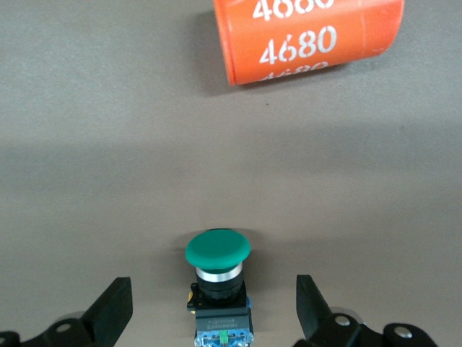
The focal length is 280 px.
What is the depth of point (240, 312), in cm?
17.1
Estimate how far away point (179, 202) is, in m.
0.180
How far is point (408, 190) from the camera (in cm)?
18.2
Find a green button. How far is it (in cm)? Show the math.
Position in the image: (219, 249)
Opposite edges: (186, 249), (250, 249)
Size in pixels = 250 − 186 = 64 px
Real size ≈ 3.8 cm
Depth = focal length × real size ÷ size in pixels = 280 × 3.8 ÷ 64 = 16.6 cm
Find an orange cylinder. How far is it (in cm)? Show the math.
Position in the image: (271, 39)
Opposite edges: (221, 42), (392, 42)
Size in pixels = 392 − 221 = 171 px
Real size ≈ 8.3 cm
Depth = focal length × real size ÷ size in pixels = 280 × 8.3 ÷ 171 = 13.6 cm
